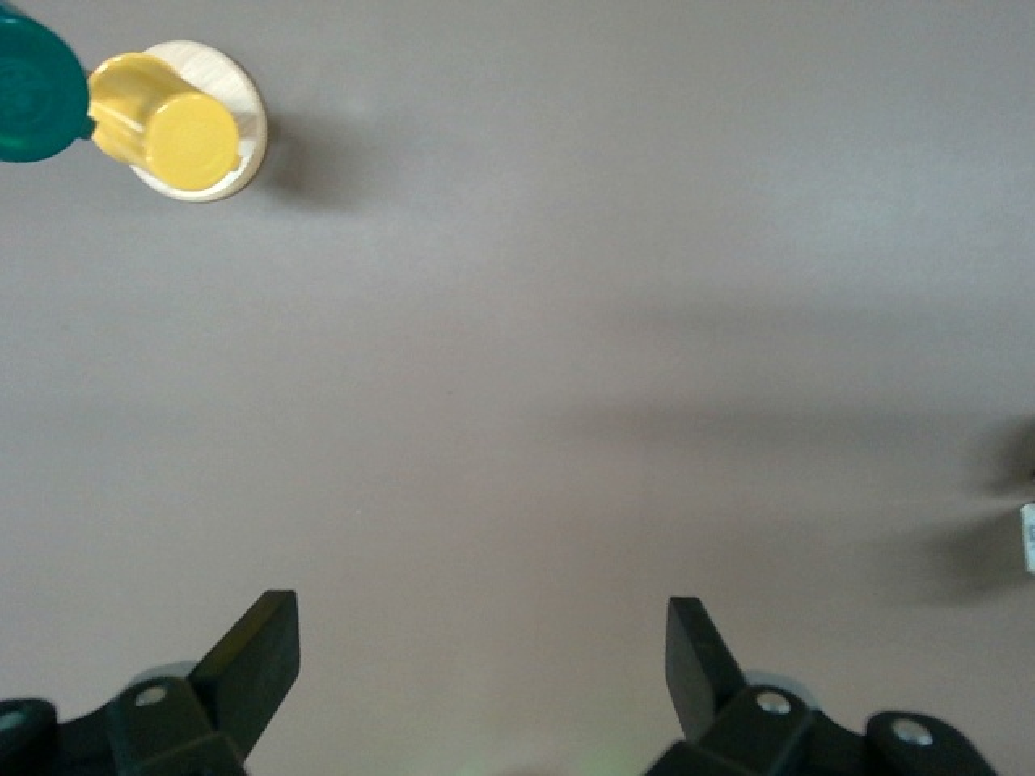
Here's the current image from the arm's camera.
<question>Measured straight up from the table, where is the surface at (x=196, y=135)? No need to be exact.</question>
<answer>6 inches</answer>
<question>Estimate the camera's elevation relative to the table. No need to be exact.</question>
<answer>23 inches</answer>
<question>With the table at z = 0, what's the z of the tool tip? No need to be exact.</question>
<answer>17 inches</answer>
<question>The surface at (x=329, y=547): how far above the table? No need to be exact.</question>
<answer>0 inches</answer>
